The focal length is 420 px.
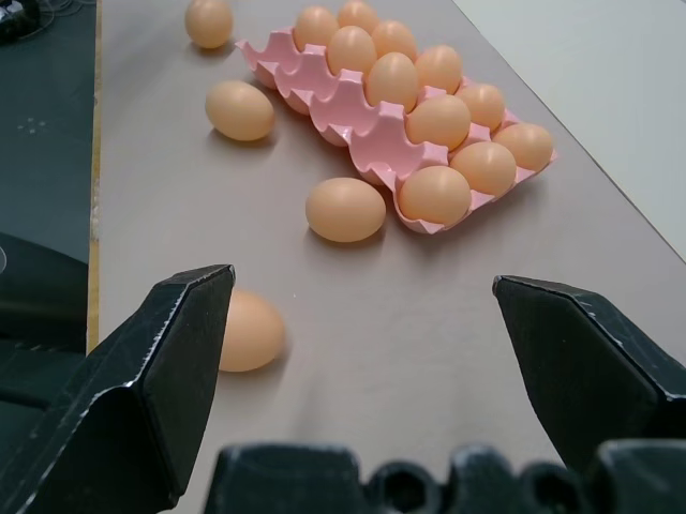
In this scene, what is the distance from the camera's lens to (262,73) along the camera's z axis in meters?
0.325

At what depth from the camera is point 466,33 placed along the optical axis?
1.473 ft

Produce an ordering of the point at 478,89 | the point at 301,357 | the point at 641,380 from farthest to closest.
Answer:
1. the point at 478,89
2. the point at 301,357
3. the point at 641,380

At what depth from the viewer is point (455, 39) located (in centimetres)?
43.7

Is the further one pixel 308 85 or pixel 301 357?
pixel 308 85

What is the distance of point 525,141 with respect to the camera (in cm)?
28.5

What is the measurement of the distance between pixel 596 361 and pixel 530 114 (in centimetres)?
35.9

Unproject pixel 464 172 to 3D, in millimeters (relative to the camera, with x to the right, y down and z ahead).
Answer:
(81, -53, 268)

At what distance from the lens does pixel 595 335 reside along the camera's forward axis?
0.067m

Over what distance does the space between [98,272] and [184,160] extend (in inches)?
3.87

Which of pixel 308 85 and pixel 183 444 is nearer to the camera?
pixel 183 444

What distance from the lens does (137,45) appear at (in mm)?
366

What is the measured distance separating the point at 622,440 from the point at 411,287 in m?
0.185

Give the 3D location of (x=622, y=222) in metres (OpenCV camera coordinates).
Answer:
(0.203, -0.024, 0.299)

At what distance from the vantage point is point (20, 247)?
0.403m

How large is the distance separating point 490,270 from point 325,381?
0.125 meters

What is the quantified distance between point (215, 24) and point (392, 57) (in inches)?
6.24

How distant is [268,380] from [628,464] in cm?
17.5

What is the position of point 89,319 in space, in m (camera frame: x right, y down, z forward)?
(-0.128, 0.033, 0.216)

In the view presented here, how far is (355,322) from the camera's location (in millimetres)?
229

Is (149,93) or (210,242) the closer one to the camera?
(210,242)

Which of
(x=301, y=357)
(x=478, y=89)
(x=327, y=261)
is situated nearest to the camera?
(x=301, y=357)

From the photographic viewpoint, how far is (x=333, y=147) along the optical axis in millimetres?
315
